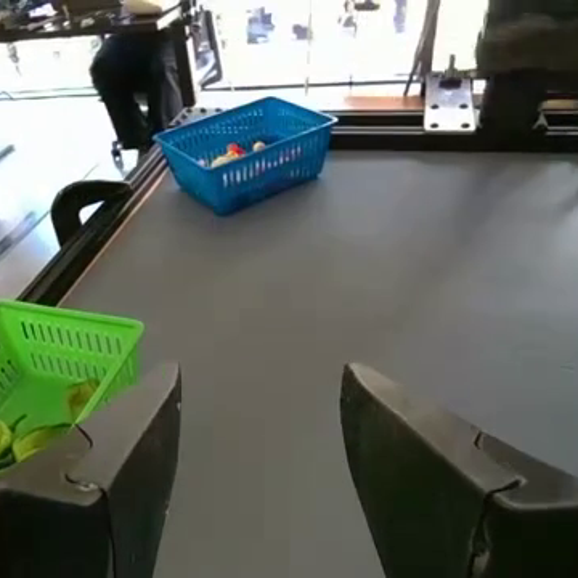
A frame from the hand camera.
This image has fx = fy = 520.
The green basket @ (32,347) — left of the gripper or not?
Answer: yes
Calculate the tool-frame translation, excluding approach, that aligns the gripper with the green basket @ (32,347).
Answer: 134 millimetres left, 96 millimetres down
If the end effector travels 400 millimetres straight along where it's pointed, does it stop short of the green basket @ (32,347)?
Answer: no
